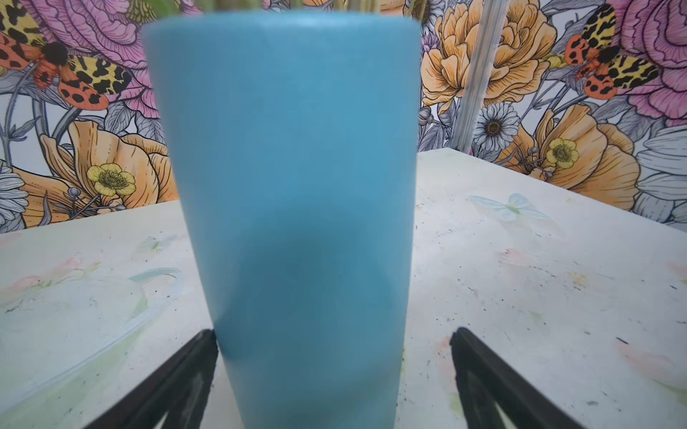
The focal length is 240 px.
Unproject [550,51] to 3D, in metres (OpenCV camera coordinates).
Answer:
(0.468, -0.315, 0.522)

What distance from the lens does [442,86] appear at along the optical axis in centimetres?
64.2

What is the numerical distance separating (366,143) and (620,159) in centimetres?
68.0

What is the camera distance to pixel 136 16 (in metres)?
0.351

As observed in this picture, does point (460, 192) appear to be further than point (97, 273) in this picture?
Yes

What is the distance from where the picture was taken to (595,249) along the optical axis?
32.6cm

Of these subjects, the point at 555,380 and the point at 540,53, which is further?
the point at 540,53

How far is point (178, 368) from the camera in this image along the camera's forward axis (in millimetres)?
72

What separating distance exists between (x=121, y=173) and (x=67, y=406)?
0.355 metres

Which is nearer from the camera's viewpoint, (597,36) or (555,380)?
(555,380)

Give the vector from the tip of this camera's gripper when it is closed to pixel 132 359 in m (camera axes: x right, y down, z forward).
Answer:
(-0.172, 0.072, 0.112)

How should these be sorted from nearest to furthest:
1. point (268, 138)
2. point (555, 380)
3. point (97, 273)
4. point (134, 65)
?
point (268, 138) < point (555, 380) < point (97, 273) < point (134, 65)

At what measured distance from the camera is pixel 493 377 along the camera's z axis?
7.4cm

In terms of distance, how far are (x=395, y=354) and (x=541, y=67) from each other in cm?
71.7

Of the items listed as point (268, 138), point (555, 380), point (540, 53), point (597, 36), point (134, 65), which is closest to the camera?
point (268, 138)

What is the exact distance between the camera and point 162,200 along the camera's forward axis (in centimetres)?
46.5

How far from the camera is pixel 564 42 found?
499 mm

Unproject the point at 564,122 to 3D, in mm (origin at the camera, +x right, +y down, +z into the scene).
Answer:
(502, -170, 525)

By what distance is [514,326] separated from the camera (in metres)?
0.231

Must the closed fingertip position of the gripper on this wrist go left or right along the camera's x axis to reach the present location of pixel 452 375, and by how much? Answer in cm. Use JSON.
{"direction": "right", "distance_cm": 9.6}

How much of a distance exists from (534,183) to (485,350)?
1.854ft

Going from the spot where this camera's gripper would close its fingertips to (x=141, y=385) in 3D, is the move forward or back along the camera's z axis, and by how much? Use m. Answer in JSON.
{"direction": "back", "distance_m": 0.029}

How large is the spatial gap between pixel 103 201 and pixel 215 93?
53.9 centimetres

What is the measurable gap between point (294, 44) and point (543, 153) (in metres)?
0.734

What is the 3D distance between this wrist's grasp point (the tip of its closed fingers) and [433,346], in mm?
165

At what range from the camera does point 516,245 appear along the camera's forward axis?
33.4 centimetres

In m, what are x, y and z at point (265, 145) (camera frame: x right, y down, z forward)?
(-0.015, -0.012, 0.051)
